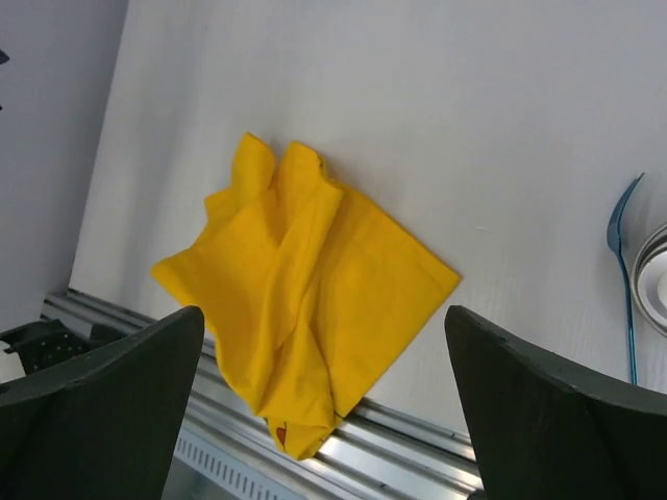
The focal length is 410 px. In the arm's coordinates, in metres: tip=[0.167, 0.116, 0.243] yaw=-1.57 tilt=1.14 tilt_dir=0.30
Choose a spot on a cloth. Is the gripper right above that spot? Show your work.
Cloth: at (302, 280)
Spot straight below the gripper: (476, 320)
Gap right in the picture ≈ -0.162 m
Gap up in the picture ≈ 0.041 m
Picture right, in the arm's axes = (cos(yaw), sin(yaw)) = (cos(-1.57), sin(-1.57)) = (0.001, -1.000)
Picture up, in the arm's axes = (-sin(yaw), cos(yaw)) = (1.000, 0.001)
Move = gap right × picture right + gap up × picture up = -0.162 × (0.001, -1.000) + 0.041 × (1.000, 0.001) = (0.041, 0.162) m
New position = tip + move = (0.167, 0.116) + (0.041, 0.162) = (0.208, 0.278) m
Distance to move = √(0.041² + 0.162²) = 0.167 m
Lined up (within 0.02 m)? 0.167 ≥ 0.02, so no
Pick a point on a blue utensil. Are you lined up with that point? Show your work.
Blue utensil: at (623, 271)
Spot straight below the gripper: (476, 320)
Gap right in the picture ≈ 0.107 m
Gap up in the picture ≈ 0.034 m
Picture right, in the arm's axes = (cos(yaw), sin(yaw)) = (cos(-1.57), sin(-1.57)) = (0.001, -1.000)
Picture up, in the arm's axes = (-sin(yaw), cos(yaw)) = (1.000, 0.001)
Move = gap right × picture right + gap up × picture up = 0.107 × (0.001, -1.000) + 0.034 × (1.000, 0.001) = (0.034, -0.107) m
New position = tip + move = (0.167, 0.116) + (0.034, -0.107) = (0.201, 0.009) m
Distance to move = √(0.034² + (-0.107)²) = 0.112 m
Lined up (within 0.02 m)? 0.112 ≥ 0.02, so no
